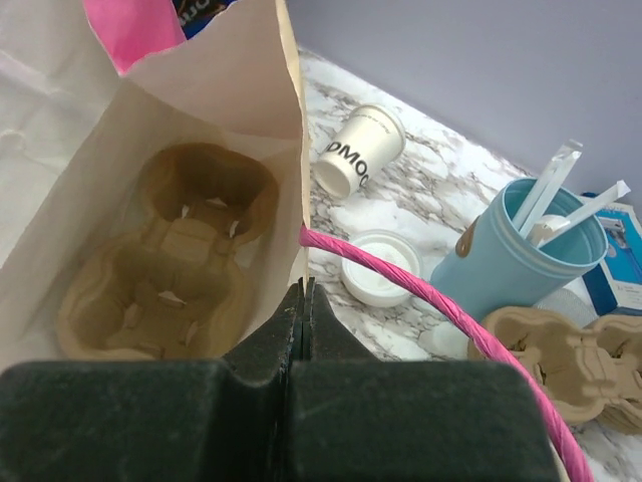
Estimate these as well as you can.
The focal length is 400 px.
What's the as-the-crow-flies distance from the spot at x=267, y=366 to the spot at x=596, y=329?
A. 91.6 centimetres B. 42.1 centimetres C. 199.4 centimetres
B
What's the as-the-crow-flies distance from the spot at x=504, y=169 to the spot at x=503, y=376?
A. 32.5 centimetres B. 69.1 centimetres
B
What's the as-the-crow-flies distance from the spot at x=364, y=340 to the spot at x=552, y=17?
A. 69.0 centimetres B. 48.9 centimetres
B
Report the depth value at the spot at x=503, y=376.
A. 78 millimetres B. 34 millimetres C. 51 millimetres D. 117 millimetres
B
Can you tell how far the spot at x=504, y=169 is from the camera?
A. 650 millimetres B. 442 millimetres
A
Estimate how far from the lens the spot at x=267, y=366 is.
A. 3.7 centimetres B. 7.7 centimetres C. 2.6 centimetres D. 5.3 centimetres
B
